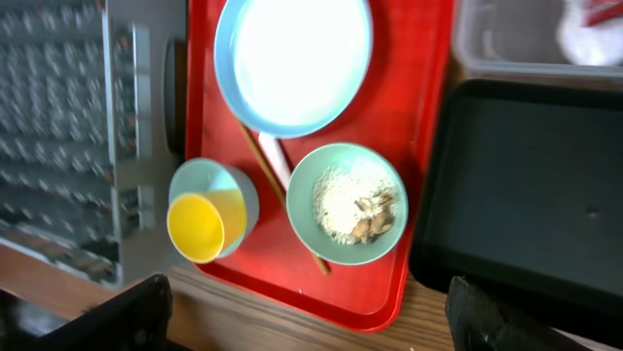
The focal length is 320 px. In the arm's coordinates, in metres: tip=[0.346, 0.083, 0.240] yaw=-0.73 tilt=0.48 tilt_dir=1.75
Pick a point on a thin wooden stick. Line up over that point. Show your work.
Thin wooden stick: at (258, 154)
Going straight down, the gripper lands at: (396, 184)
Gap right in the picture ≈ -0.170 m
Gap up in the picture ≈ 0.017 m
Picture right, in the arm's axes = (cos(yaw), sin(yaw)) = (cos(-0.73), sin(-0.73)) = (0.745, -0.667)
Picture up, in the arm's axes = (-sin(yaw), cos(yaw)) = (0.667, 0.745)
Move = gap right * picture right + gap up * picture up = -0.170 * (0.745, -0.667) + 0.017 * (0.667, 0.745) = (-0.115, 0.126) m
Goal = tip + move = (0.346, 0.083) + (-0.115, 0.126) = (0.231, 0.209) m
Length of the move = sqrt((-0.115)^2 + 0.126^2) = 0.171 m
Lined up before moving (within 0.02 m)? 0.171 >= 0.02, so no
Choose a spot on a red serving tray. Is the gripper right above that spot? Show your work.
Red serving tray: at (385, 122)
Going straight down, the gripper lands at: (396, 184)
Gap right in the picture ≈ -0.019 m
Gap up in the picture ≈ 0.056 m
Picture right, in the arm's axes = (cos(yaw), sin(yaw)) = (cos(-0.73), sin(-0.73)) = (0.745, -0.667)
Picture up, in the arm's axes = (-sin(yaw), cos(yaw)) = (0.667, 0.745)
Move = gap right * picture right + gap up * picture up = -0.019 * (0.745, -0.667) + 0.056 * (0.667, 0.745) = (0.023, 0.054) m
Goal = tip + move = (0.346, 0.083) + (0.023, 0.054) = (0.369, 0.137) m
Length of the move = sqrt(0.023^2 + 0.054^2) = 0.059 m
Lined up (within 0.02 m)? 0.059 >= 0.02, so no
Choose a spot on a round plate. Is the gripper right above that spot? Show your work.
Round plate: at (293, 45)
Going straight down, the gripper lands at: (396, 184)
Gap right in the picture ≈ -0.122 m
Gap up in the picture ≈ 0.139 m
Picture right, in the arm's axes = (cos(yaw), sin(yaw)) = (cos(-0.73), sin(-0.73)) = (0.745, -0.667)
Picture up, in the arm's axes = (-sin(yaw), cos(yaw)) = (0.667, 0.745)
Move = gap right * picture right + gap up * picture up = -0.122 * (0.745, -0.667) + 0.139 * (0.667, 0.745) = (0.002, 0.185) m
Goal = tip + move = (0.346, 0.083) + (0.002, 0.185) = (0.348, 0.268) m
Length of the move = sqrt(0.002^2 + 0.185^2) = 0.185 m
Lined up (within 0.02 m)? 0.185 >= 0.02, so no
